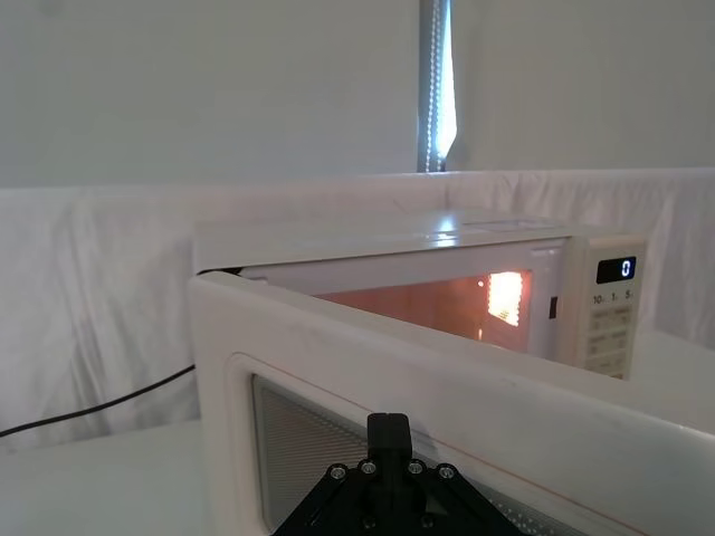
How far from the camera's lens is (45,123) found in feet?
2.393

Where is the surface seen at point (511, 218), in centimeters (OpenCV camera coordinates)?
(18.5, -6.1, 54.9)

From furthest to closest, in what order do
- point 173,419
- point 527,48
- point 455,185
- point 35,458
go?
1. point 527,48
2. point 455,185
3. point 173,419
4. point 35,458

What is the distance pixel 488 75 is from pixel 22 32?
0.836m

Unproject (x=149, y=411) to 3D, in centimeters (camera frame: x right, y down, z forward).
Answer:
(-29.8, 20.3, 61.9)

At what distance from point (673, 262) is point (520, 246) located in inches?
28.12

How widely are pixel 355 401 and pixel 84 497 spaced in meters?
0.416

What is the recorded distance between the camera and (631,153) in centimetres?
107.4

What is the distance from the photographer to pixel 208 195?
1.973ft

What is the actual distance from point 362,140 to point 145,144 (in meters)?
0.407

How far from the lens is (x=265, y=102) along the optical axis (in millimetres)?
833

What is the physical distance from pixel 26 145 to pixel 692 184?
1.234m

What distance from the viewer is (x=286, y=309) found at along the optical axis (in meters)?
0.231

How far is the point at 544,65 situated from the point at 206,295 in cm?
95.7

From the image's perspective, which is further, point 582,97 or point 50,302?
point 582,97

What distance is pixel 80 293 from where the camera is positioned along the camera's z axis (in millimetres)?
565

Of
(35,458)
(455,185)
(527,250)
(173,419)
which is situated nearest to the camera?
(527,250)

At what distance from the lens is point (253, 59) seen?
31.82 inches

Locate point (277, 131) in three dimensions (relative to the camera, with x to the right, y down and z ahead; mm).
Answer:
(-162, -263, 853)

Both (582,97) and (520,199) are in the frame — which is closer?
(520,199)

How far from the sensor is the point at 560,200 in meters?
0.784

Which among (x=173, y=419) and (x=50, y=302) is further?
(x=173, y=419)

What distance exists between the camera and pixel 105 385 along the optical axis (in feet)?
1.951
